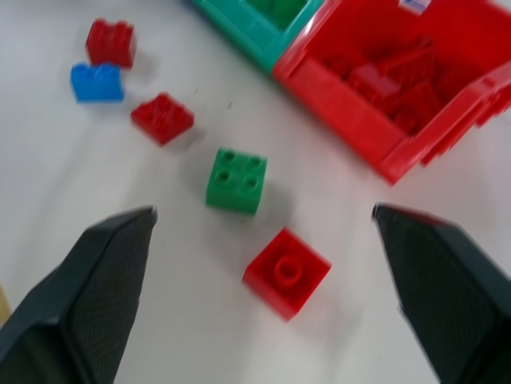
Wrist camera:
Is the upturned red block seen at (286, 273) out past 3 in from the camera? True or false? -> true
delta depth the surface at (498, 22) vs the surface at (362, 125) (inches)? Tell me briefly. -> 1.6 in, approximately.
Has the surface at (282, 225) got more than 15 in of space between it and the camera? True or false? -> false
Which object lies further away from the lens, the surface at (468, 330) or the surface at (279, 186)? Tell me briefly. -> The surface at (279, 186) is further away.
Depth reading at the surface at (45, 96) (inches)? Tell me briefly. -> Roughly 8.9 in.
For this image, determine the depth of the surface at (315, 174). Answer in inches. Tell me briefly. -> The depth is 9.1 in.
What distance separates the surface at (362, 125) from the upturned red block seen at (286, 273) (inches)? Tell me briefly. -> About 4.6 in apart.
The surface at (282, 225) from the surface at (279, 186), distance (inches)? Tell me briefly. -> Roughly 1.2 in in a straight line.
